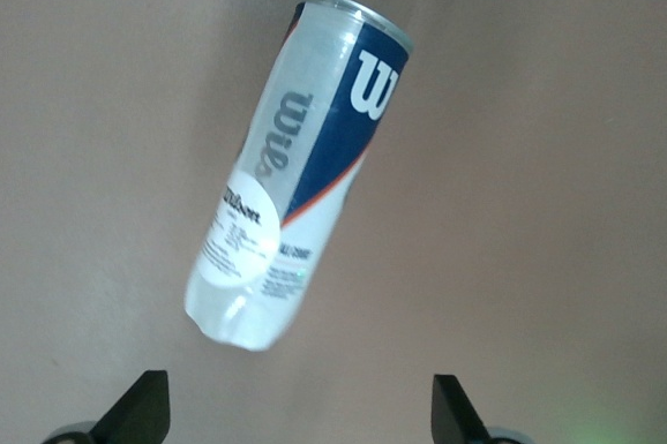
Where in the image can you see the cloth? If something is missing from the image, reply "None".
None
